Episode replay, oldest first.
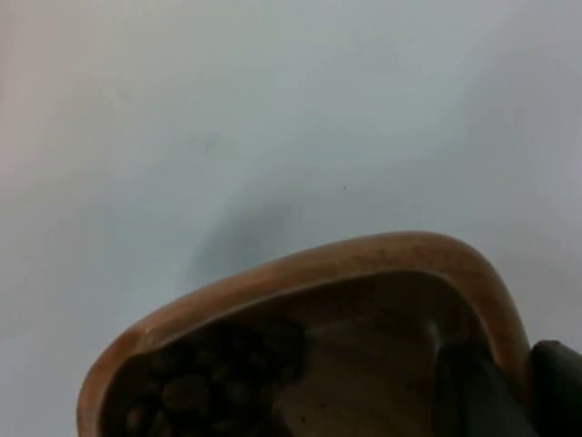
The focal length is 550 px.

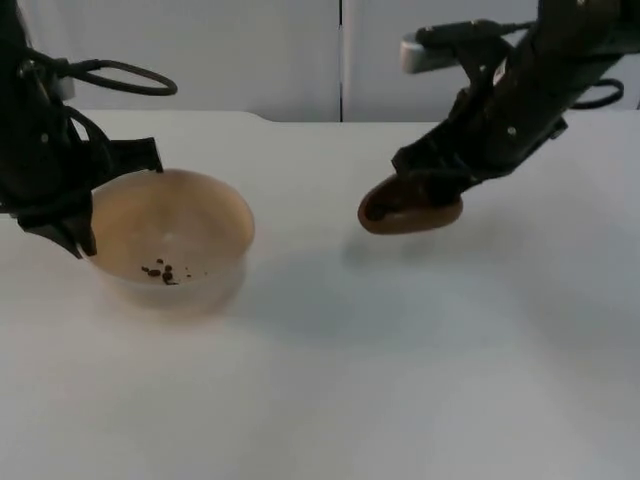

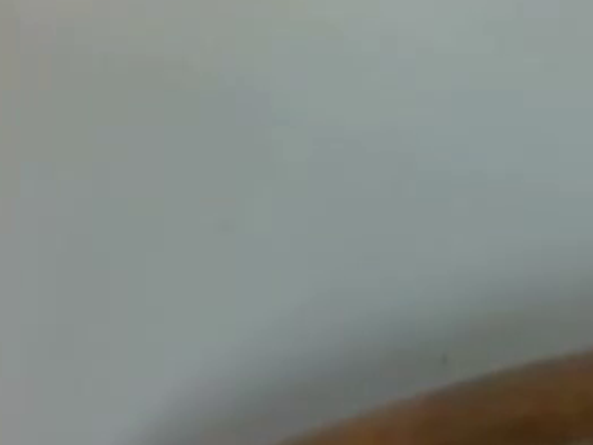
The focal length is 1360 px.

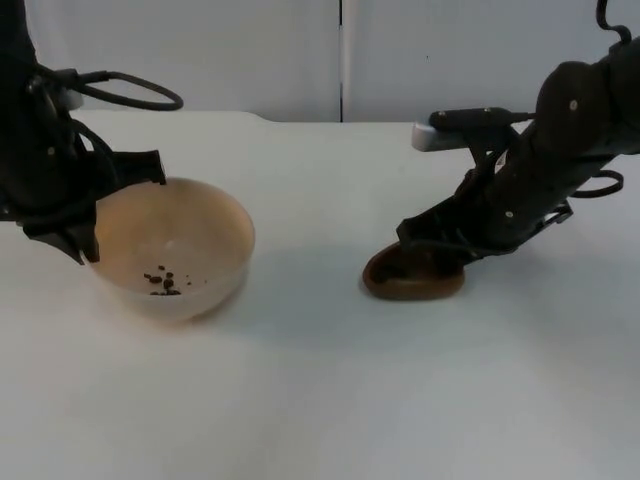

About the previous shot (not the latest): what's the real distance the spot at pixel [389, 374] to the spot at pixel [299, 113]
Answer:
2.9 centimeters
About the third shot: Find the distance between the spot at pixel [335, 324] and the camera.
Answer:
14.1 centimeters
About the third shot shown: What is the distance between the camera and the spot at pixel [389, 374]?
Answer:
13.9 centimeters
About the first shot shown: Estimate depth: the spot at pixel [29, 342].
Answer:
20.7 centimeters
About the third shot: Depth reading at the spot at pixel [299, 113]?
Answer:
14.7 centimeters
